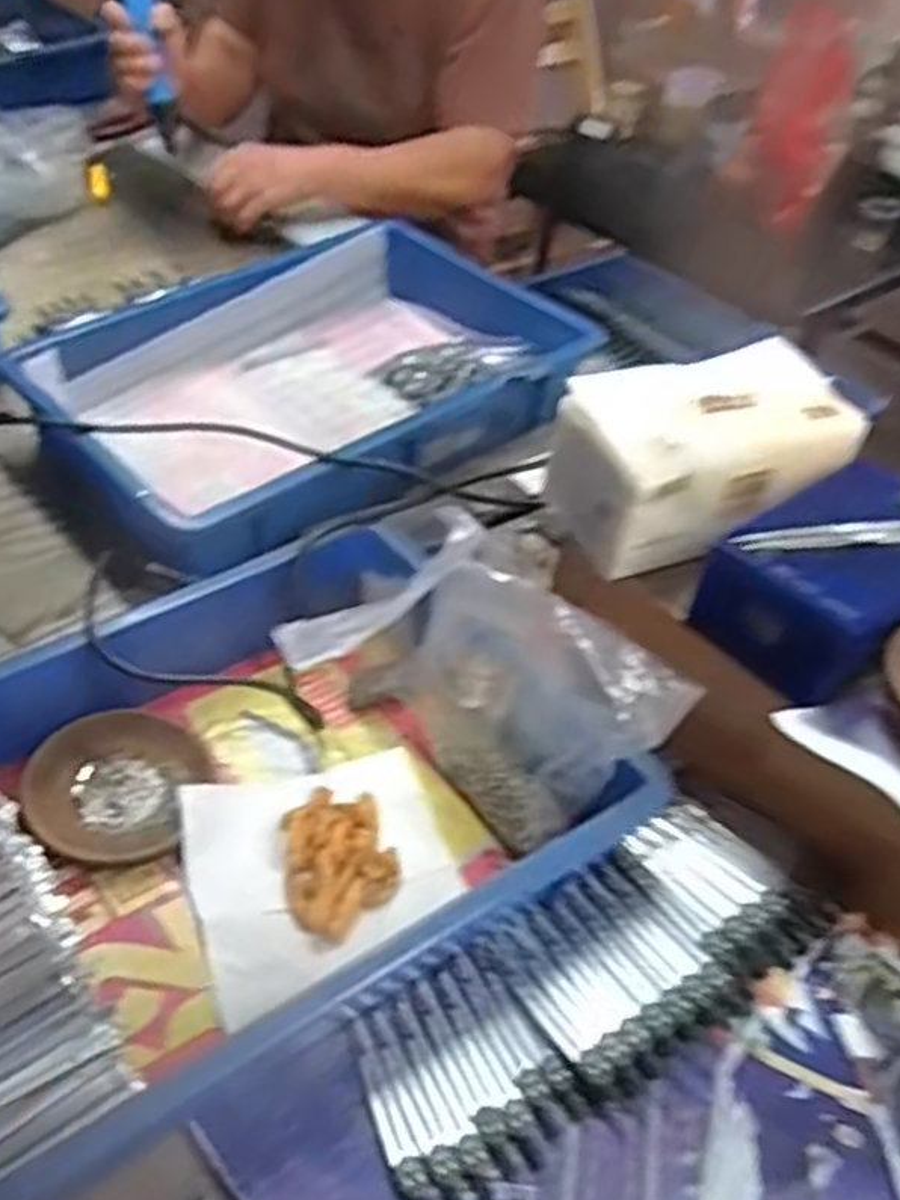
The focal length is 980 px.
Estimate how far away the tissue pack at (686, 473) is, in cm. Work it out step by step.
Endpoints: (543, 489), (869, 423)
Real size ~ 20.2 cm
Apparent size = sqrt((869 - 543)**2 + (489 - 423)**2) = 333 px
Depth = focal length * real size / apparent size = 980 * 20.2 / 333 = 59.4 cm
